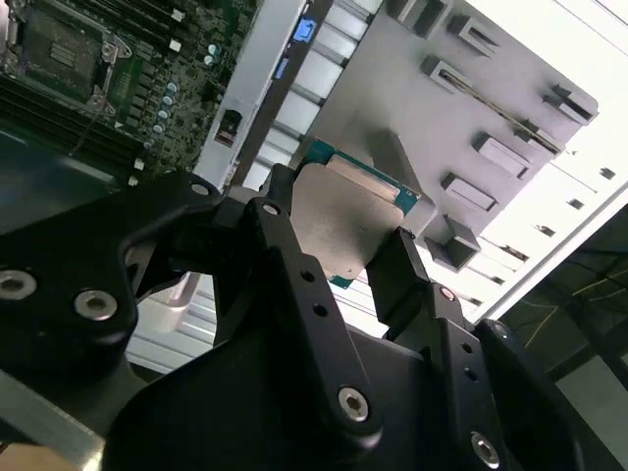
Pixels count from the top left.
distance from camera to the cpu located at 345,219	14.3cm.
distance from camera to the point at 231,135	20.6cm.
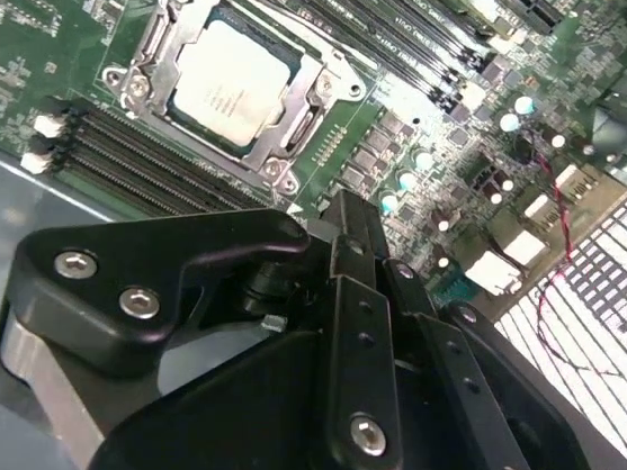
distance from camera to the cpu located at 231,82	19.7cm.
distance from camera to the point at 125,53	20.0cm.
